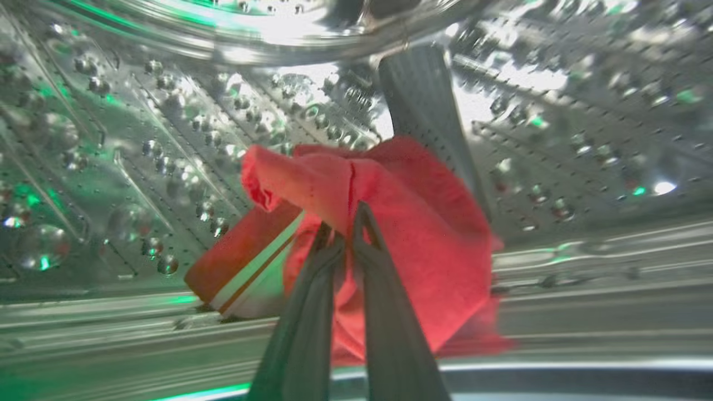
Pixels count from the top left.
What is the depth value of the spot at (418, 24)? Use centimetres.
27.7
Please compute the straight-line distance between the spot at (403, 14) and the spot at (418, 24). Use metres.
0.019
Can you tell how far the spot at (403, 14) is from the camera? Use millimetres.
277
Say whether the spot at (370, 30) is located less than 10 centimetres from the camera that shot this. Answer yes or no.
no
